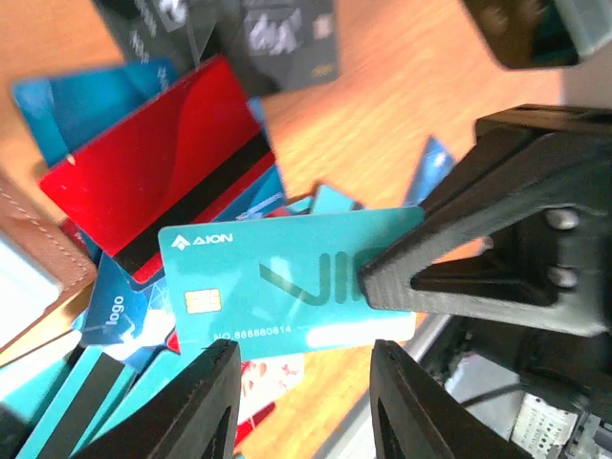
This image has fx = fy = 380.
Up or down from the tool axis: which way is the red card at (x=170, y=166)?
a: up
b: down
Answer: a: up
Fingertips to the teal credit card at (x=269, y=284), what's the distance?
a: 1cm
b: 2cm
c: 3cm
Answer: c: 3cm
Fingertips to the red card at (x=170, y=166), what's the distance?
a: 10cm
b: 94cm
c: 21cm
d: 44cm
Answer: a: 10cm
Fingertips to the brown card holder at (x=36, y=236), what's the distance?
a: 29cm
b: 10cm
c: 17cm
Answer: b: 10cm
